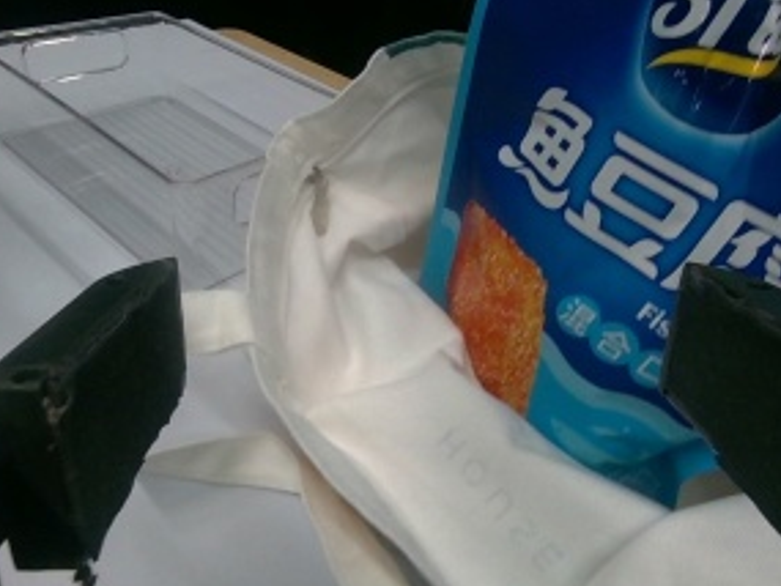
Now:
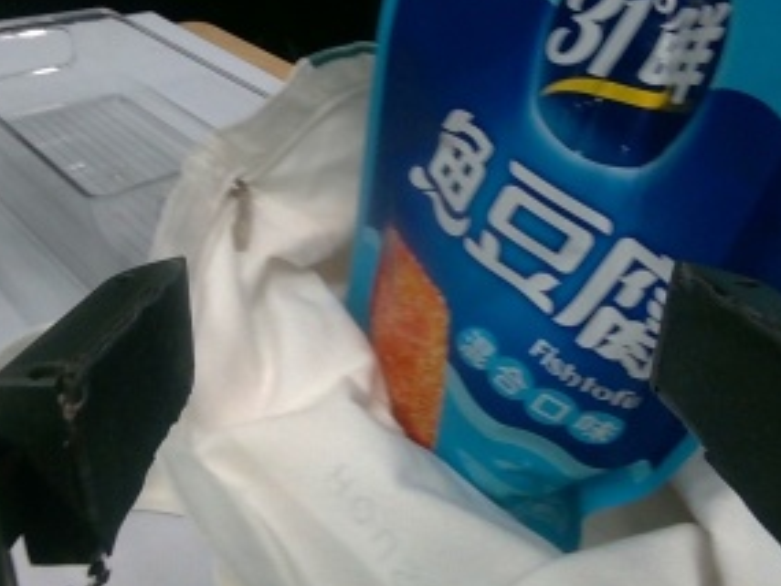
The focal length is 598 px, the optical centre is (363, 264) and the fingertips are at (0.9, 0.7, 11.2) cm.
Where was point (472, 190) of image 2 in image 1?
[571, 163]
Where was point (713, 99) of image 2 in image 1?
out of view
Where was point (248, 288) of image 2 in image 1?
[330, 271]
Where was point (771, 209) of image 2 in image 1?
out of view
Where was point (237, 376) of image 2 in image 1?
[328, 352]
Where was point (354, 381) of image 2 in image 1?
[448, 355]
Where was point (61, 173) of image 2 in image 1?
[141, 162]
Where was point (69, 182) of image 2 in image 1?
[150, 169]
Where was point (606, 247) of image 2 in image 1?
[714, 212]
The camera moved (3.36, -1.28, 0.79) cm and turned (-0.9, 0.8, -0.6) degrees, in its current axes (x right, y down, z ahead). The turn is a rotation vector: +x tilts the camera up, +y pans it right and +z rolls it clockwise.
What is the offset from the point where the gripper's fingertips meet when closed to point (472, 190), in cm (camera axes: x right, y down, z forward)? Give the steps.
Same point in image 1: (571, 163)
Lens distortion: small
Corrected for the turn = (571, 163) rotated by (0.9, -0.8, 0.6) degrees = (563, 156)
Parallax in x = 563 - 472 = 91 px
Pixels from centre = 563 - 363 = 200 px
Depth = (focal length * move right - pixels from centre * move ahead) / parallax = (598 * 3.36 - 200 * 0.79) / 91 = (2009.28 - 158) / 91 = 1851.28 / 91 = 20.3 cm
Right of the camera = (x - centre x) * depth / focal length = (472 - 363) * 20.3 / 598 = 3.7 cm
Down from the camera = (y - centre y) * depth / focal length = (190 - 264) * 20.3 / 598 = -2.5 cm
From the fingertips = (right, down, depth) - fingertips = (3.7, -2.5, 20.3) - (0.9, 0.7, 11.2) = (2.8, -3.2, 9.1) cm
Between the fingers? no
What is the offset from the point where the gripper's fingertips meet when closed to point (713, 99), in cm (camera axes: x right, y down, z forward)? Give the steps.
Same point in image 1: out of view, so can't triangulate
Depth by eye ~ 14.4 cm
Right of the camera = (x - centre x) * depth / focal length = (713 - 363) * 14.4 / 598 = 8.4 cm
Down from the camera = (y - centre y) * depth / focal length = (99 - 264) * 14.4 / 598 = -4.0 cm
From the fingertips = (right, down, depth) - fingertips = (8.4, -4.0, 14.4) - (0.9, 0.7, 11.2) = (7.5, -4.7, 3.2) cm
Between the fingers? no
